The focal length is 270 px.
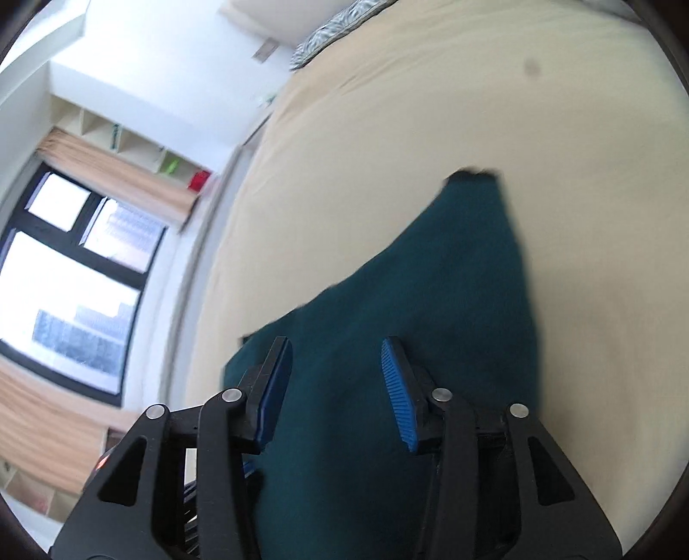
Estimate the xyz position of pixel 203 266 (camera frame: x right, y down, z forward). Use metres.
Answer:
(-0.668, -0.072, 1.183)

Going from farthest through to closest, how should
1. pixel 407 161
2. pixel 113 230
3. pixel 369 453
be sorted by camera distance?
pixel 113 230 → pixel 407 161 → pixel 369 453

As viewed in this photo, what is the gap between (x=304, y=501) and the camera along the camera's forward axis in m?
0.13

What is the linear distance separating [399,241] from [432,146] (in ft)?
0.28

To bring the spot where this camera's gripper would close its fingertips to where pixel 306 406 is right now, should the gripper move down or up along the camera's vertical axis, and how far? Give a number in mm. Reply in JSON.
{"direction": "down", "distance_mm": 46}

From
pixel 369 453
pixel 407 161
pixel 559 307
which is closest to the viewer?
pixel 559 307

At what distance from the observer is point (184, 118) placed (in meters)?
1.25

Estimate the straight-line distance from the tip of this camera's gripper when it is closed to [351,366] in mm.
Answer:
28

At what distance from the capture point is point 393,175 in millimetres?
198

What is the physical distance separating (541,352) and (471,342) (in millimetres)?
35

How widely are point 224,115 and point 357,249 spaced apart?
1.88 m

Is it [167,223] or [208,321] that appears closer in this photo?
[208,321]

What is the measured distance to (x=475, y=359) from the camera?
0.11 meters

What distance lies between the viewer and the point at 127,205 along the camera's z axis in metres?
1.59

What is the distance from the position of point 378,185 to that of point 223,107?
6.091 feet

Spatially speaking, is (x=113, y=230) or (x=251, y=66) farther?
(x=113, y=230)

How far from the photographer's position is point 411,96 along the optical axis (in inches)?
8.87

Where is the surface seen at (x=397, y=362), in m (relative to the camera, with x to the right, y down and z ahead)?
(0.022, 0.031, 0.098)

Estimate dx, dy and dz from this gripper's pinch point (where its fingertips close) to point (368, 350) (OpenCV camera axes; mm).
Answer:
(15, 3, 20)

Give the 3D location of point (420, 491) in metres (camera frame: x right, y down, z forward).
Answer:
(0.037, 0.099, 0.093)

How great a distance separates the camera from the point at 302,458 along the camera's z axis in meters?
0.15

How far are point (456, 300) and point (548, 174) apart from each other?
92 mm

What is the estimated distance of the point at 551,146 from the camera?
107 millimetres

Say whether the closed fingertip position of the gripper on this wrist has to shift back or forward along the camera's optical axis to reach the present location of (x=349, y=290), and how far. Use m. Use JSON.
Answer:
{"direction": "forward", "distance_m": 0.048}

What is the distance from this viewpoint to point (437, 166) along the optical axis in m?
0.17

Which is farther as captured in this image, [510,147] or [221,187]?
[221,187]

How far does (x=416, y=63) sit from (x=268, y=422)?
38.8 centimetres
